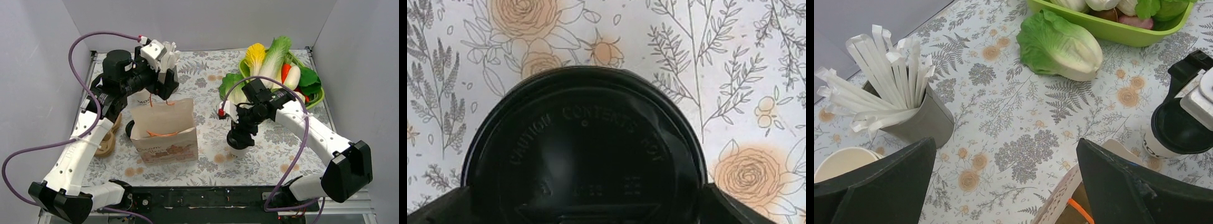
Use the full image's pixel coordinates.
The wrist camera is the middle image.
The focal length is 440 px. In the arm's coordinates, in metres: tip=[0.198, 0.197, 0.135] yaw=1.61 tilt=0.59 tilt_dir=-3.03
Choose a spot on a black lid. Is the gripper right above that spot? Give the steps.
Black lid: pixel (584, 185)
Going straight down, the gripper lands at: (586, 192)
Offset right in the picture ≈ 0.000 m
Offset up in the picture ≈ 0.003 m
Picture right, in the arm's axes = (cos(yaw), sin(yaw)) = (cos(1.61), sin(1.61)) = (-0.039, 0.999)
Picture up, in the arm's axes = (-sin(yaw), cos(yaw)) = (-0.999, -0.039)
Move = offset right × picture right + offset up × picture up = 0.000 × (-0.039, 0.999) + 0.003 × (-0.999, -0.039) = (-0.003, 0.000) m
New position = tip + move = (0.198, 0.197) + (-0.003, 0.000) = (0.195, 0.197) m
Length of the move = √((-0.003)² + 0.000²) = 0.003 m
Lined up (within 0.02 m)? 0.003 < 0.02, so yes
